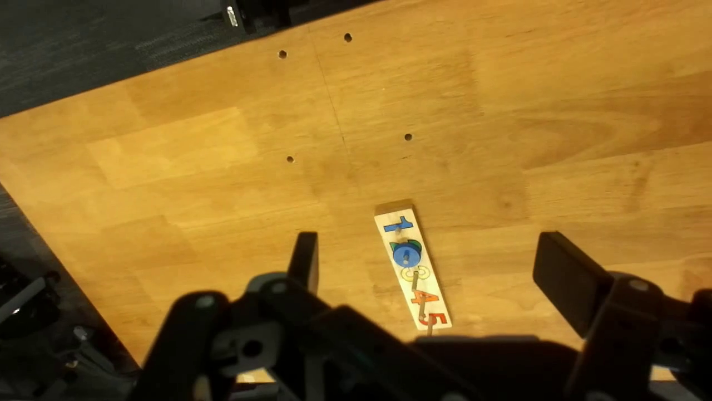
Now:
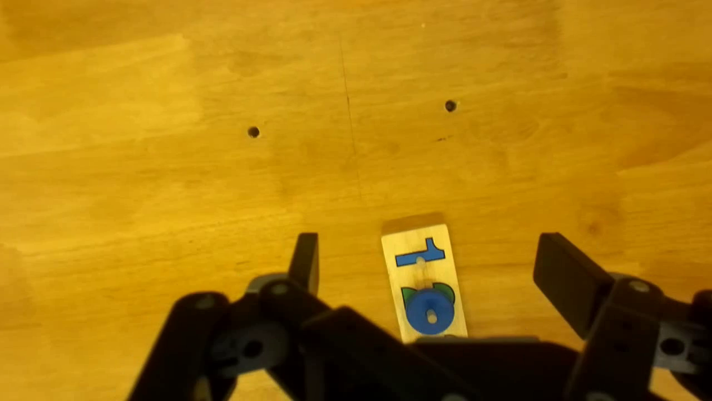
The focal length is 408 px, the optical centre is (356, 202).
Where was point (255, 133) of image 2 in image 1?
[291, 160]
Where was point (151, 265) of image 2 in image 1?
[250, 231]
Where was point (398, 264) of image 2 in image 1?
[385, 230]
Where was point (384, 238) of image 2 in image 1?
[375, 217]
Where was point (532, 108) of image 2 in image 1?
[461, 136]
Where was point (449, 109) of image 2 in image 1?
[407, 139]
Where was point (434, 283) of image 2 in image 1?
[408, 239]
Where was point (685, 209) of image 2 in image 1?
[569, 192]
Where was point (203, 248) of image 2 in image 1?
[275, 222]
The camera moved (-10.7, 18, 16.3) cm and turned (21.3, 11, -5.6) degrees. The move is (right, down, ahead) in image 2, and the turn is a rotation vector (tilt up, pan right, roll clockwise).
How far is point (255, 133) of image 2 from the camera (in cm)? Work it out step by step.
In image 1: (291, 160)
Lens distortion: small
Corrected for the turn = (291, 160) rotated by (-21.3, -11, 5.6) degrees = (200, 306)
Shift in y = 306 − 133 = 173 px
Pixels from centre = 306 − 202 = 104 px
Depth = (focal length × move down − pixels from centre × move ahead) ÷ shift = (408 × 18 − 104 × 16.3) ÷ 173 = (7344 − 1695.2) ÷ 173 = 5648.8 ÷ 173 = 32.7 cm
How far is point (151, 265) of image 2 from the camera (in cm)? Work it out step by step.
In image 1: (250, 231)
Lens distortion: small
Corrected for the turn = (250, 231) rotated by (-21.3, -11, 5.6) degrees = (133, 387)
Shift in y = 387 − 265 = 122 px
Pixels from centre = 387 − 202 = 185 px
Depth = (focal length × move down − pixels from centre × move ahead) ÷ shift = (408 × 18 − 185 × 16.3) ÷ 122 = (7344 − 3015.5) ÷ 122 = 4328.5 ÷ 122 = 35.5 cm
